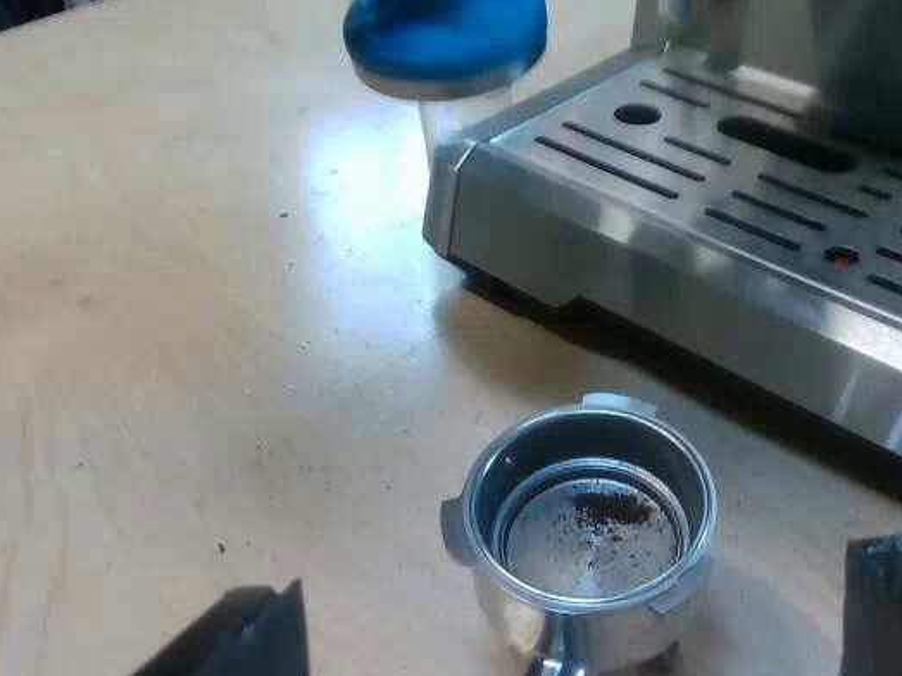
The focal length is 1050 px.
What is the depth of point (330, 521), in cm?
33.0
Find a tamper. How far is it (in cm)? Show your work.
Position in the image: (445, 30)
Opposite edges: (344, 35), (545, 35)
Size in pixels = 545 - 344 = 201 px
Physical size ~ 5.0 cm
Depth = focal length * physical size / size in pixels = 1050 * 5.0 / 201 = 26.1 cm
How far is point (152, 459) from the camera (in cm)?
35.2
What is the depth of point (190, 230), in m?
0.461
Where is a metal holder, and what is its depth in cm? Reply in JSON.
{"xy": [588, 530], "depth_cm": 26.4}
